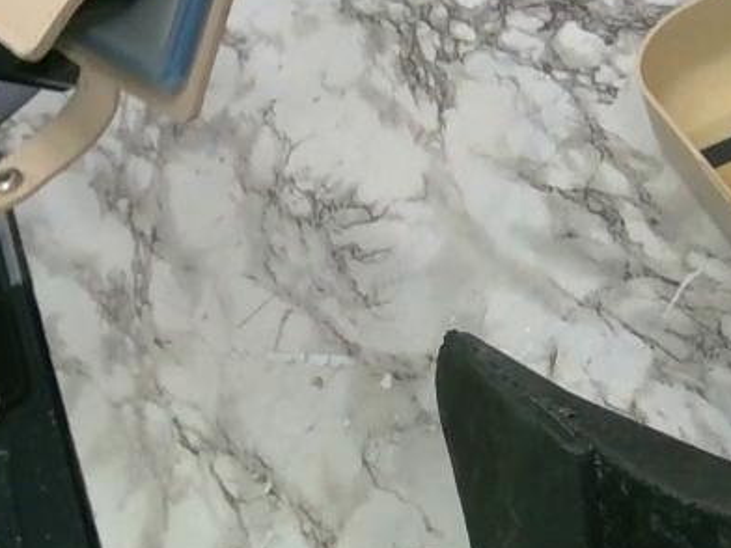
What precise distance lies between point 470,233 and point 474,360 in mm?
299

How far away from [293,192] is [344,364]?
129mm

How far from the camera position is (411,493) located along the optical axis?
0.364m

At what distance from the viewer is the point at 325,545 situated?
1.206 feet

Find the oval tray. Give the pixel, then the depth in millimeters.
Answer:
(675, 77), 400 millimeters

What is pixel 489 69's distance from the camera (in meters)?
0.479

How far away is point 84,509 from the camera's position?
436mm

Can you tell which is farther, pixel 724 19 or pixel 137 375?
pixel 137 375

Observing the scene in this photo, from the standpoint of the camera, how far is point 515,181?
0.430m

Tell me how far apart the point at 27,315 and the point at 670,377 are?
411 millimetres

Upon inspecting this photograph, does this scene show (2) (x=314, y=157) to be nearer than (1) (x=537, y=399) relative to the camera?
No

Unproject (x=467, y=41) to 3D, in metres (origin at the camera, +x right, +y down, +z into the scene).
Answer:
(0.059, -0.140, 0.500)

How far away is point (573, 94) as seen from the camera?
0.443 m

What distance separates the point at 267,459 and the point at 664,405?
7.13 inches

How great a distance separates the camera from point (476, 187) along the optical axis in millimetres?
438

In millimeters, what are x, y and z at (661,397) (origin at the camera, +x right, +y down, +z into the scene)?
(115, 49, 344)

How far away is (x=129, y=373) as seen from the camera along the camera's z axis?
47.4cm

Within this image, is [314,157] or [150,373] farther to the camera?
[314,157]
